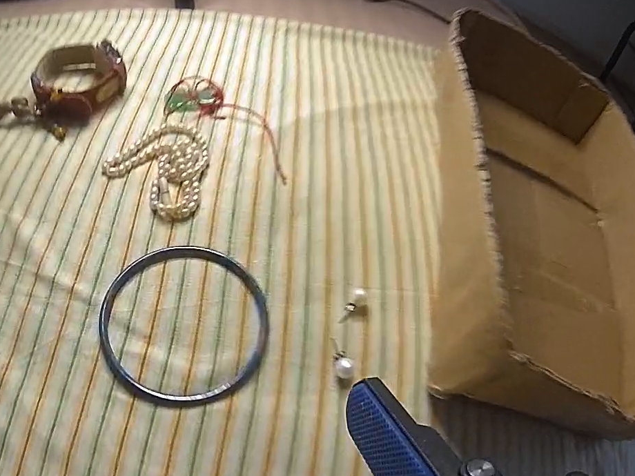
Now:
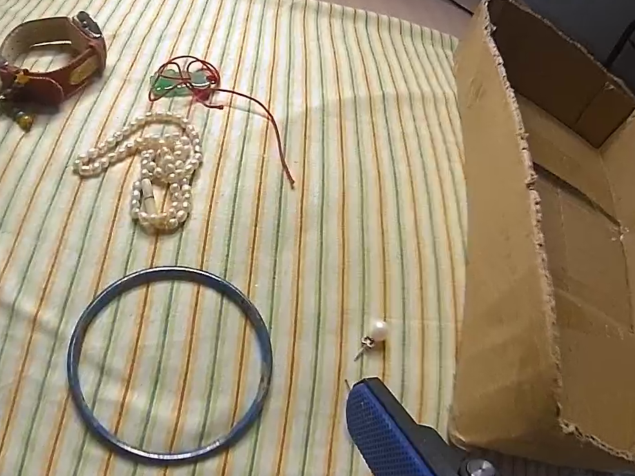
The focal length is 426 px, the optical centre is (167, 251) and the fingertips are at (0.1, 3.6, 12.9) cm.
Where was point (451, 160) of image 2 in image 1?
[428, 157]
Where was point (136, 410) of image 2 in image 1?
[156, 361]
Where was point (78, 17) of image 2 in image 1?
[101, 44]
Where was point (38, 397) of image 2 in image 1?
[73, 353]
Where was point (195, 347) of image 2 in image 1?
[204, 310]
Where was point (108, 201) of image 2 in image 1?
[131, 195]
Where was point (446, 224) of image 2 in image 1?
[422, 211]
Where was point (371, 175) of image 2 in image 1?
[355, 172]
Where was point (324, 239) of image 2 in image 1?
[312, 224]
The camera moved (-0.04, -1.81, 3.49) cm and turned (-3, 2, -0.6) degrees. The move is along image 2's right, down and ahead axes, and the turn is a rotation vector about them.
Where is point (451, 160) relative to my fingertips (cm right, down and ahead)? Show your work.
Match in image 1: (428, 157)
Lens distortion: too large to triangulate
Estimated depth: about 18.8 cm
Right of the camera: about 15.3 cm
Down from the camera: about -4.9 cm
Offset = (right, down, depth) - fingertips = (15.3, -4.9, 18.8) - (0.1, 3.6, 12.9) = (15.2, -8.5, 5.9) cm
Between the fingers? no
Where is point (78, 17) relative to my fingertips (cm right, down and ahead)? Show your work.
Match in image 1: (101, 44)
Lens distortion: too large to triangulate
Estimated depth: about 20.3 cm
Right of the camera: about -4.8 cm
Down from the camera: about -12.7 cm
Offset = (right, down, depth) - fingertips = (-4.8, -12.7, 20.3) - (0.1, 3.6, 12.9) = (-4.9, -16.3, 7.4) cm
Between the fingers? no
